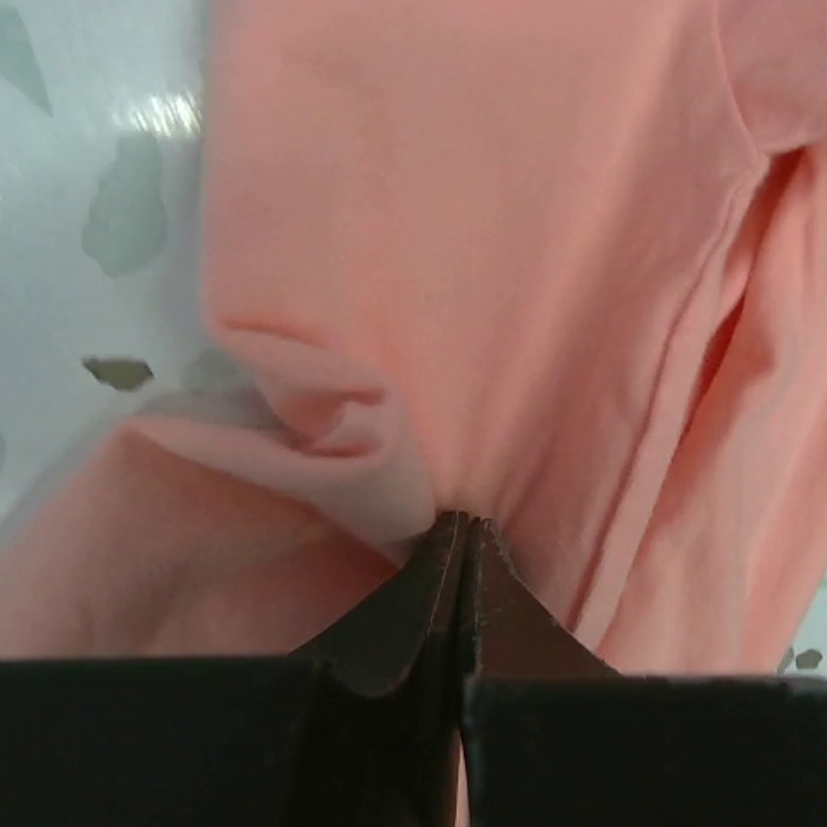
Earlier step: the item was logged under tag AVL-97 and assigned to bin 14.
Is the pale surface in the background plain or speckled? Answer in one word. Speckled
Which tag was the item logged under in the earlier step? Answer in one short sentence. The item was logged under tag AVL-97.
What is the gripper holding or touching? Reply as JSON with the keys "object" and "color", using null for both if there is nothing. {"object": "fabric", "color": "pink"}
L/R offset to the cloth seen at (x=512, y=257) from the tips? 1.0 cm right.
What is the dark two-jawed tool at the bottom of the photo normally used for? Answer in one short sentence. It is used for gripping and picking things up.
